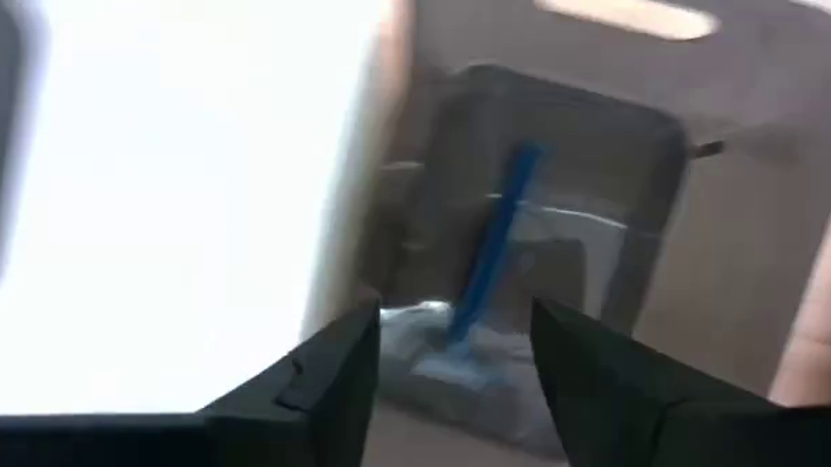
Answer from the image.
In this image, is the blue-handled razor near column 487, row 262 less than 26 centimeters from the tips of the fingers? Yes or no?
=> Yes.
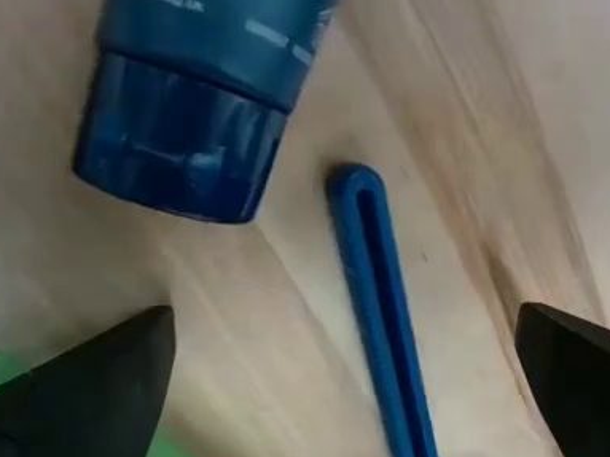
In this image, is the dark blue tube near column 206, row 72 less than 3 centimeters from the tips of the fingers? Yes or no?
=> No.
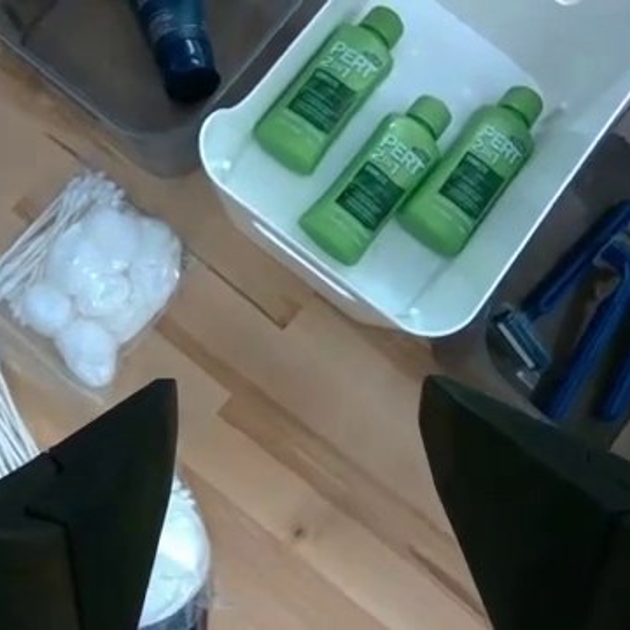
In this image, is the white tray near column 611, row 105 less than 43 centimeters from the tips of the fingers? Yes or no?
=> Yes.
